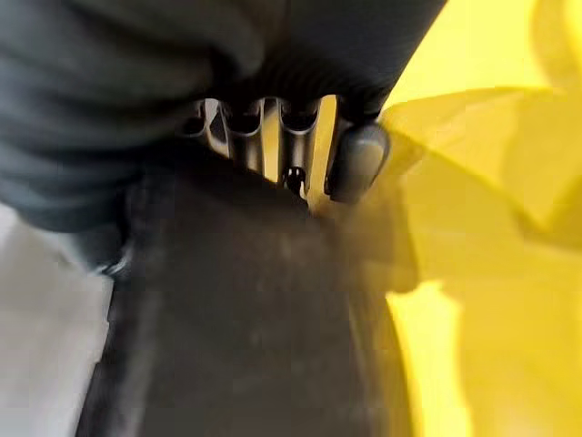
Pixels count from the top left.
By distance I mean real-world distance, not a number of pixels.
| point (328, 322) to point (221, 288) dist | 3.5 centimeters. |
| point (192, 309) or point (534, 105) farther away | Point (534, 105). |
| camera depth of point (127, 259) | 6.7 centimeters. |
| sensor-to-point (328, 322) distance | 8.6 centimeters. |
